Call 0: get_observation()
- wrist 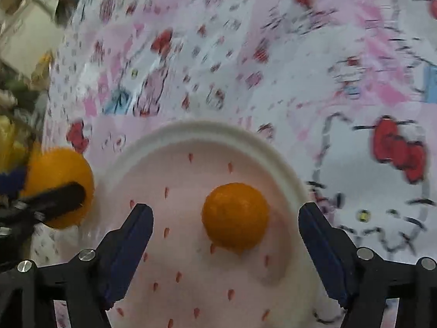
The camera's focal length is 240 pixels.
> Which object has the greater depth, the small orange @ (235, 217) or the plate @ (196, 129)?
The plate
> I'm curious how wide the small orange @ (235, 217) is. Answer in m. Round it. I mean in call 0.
0.04 m
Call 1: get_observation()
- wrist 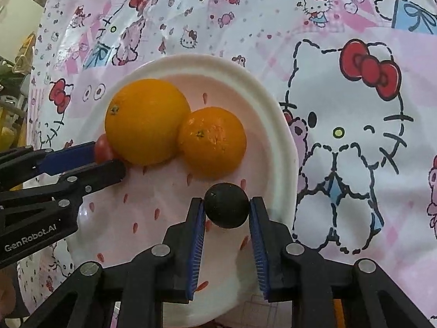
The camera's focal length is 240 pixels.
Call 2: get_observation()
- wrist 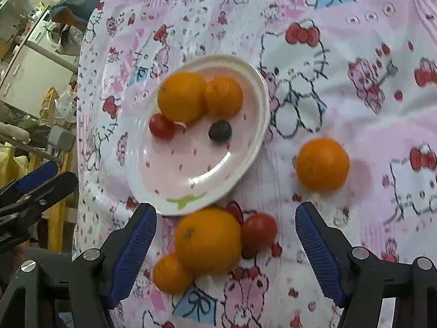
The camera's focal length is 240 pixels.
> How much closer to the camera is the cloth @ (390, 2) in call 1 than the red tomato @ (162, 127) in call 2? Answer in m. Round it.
0.16 m
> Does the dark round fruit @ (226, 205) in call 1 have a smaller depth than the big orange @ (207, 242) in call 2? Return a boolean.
True
